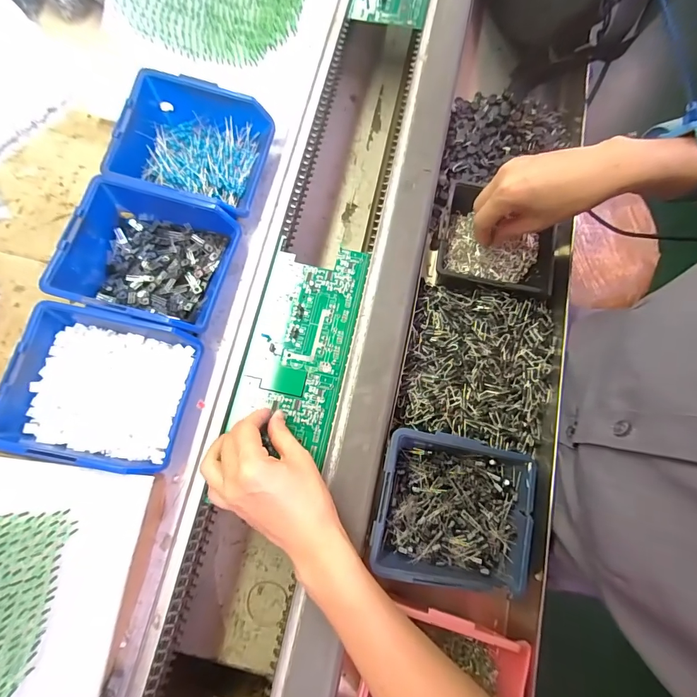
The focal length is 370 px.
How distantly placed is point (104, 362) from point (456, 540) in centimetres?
34.5

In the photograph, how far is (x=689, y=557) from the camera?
0.190 meters

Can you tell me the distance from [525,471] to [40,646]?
1.297 ft

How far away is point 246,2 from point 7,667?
648mm

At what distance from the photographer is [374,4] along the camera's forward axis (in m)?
0.462

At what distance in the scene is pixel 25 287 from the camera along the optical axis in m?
0.363

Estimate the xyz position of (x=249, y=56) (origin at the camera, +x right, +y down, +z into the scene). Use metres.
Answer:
(-0.114, -0.337, 0.428)

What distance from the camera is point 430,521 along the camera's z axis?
0.339m

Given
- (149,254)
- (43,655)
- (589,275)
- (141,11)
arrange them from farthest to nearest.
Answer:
(589,275) → (141,11) → (149,254) → (43,655)

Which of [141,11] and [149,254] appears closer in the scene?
[149,254]

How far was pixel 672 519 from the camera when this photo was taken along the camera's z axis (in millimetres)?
200

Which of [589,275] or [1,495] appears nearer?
[1,495]

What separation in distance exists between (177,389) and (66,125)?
33.9cm

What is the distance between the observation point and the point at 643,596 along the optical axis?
205mm

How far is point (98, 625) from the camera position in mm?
265

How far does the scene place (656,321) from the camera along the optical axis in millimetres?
237

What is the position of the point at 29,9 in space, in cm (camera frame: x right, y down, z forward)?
(-36.9, -39.2, 43.0)

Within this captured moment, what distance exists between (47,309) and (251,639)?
375 mm

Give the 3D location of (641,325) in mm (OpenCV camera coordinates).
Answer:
(194, -15, 246)

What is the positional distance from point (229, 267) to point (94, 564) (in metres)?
0.263

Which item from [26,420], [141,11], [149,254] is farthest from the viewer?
[141,11]

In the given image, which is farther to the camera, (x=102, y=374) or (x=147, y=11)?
(x=147, y=11)

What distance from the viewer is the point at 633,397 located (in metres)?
0.232
